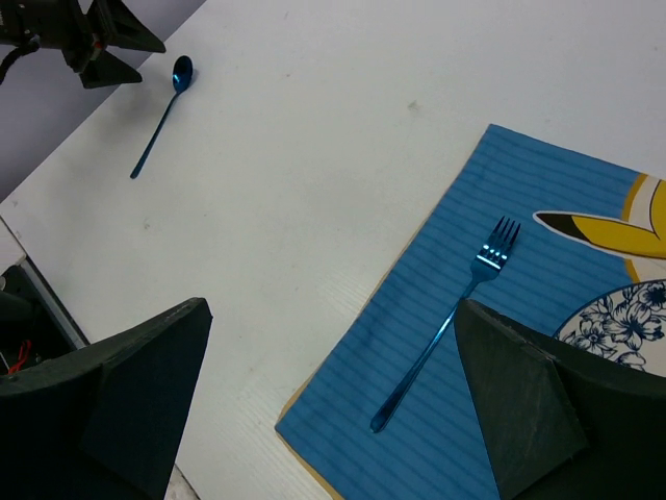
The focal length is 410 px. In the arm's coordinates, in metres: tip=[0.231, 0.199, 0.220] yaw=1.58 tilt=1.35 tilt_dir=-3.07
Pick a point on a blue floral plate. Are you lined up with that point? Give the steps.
Blue floral plate: pixel (623, 318)
Going straight down, the gripper lands at: (409, 392)
Offset right in the picture ≈ 0.162 m
Offset up in the picture ≈ 0.044 m
Picture right, in the arm's axes = (cos(yaw), sin(yaw)) = (cos(1.58), sin(1.58)) = (-0.009, 1.000)
Picture up, in the arm's axes = (-sin(yaw), cos(yaw)) = (-1.000, -0.009)
Move = offset right · picture right + offset up · picture up = 0.162 · (-0.009, 1.000) + 0.044 · (-1.000, -0.009) = (-0.045, 0.162) m
New position = tip + move = (0.231, 0.199) + (-0.045, 0.162) = (0.186, 0.361) m
Distance to move = √((-0.045)² + 0.162²) = 0.168 m
Lined up (within 0.02 m)? 0.168 ≥ 0.02, so no
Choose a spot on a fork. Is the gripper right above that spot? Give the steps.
Fork: pixel (491, 258)
Going straight down, the gripper lands at: (409, 392)
Offset right in the picture ≈ 0.081 m
Offset up in the picture ≈ 0.108 m
Picture right, in the arm's axes = (cos(yaw), sin(yaw)) = (cos(1.58), sin(1.58)) = (-0.009, 1.000)
Picture up, in the arm's axes = (-sin(yaw), cos(yaw)) = (-1.000, -0.009)
Move = offset right · picture right + offset up · picture up = 0.081 · (-0.009, 1.000) + 0.108 · (-1.000, -0.009) = (-0.109, 0.080) m
New position = tip + move = (0.231, 0.199) + (-0.109, 0.080) = (0.122, 0.279) m
Distance to move = √((-0.109)² + 0.080²) = 0.135 m
Lined up (within 0.02 m)? 0.135 ≥ 0.02, so no
